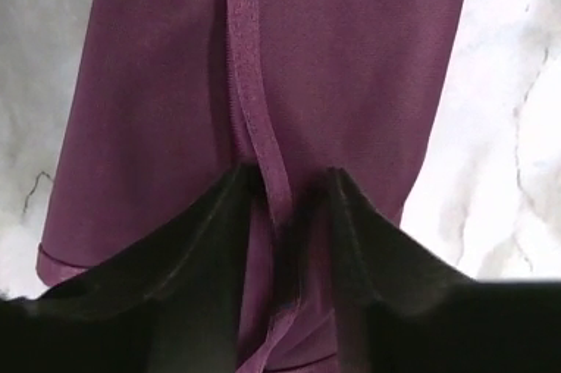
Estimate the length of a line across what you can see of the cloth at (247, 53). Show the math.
Actual size ~ 9.8 cm
Edge pixels: (91, 20), (438, 95)
Apparent size = sqrt((438 - 91)**2 + (95 - 20)**2) = 355 px
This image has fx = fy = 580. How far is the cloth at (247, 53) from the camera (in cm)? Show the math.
Depth = focal length * actual size / apparent size = 580 * 9.8 / 355 = 16.0 cm
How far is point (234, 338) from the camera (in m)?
0.12
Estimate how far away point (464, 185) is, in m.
0.19
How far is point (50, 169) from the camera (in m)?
0.16
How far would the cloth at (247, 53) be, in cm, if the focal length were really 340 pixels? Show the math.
Depth = focal length * actual size / apparent size = 340 * 9.8 / 355 = 9.4 cm
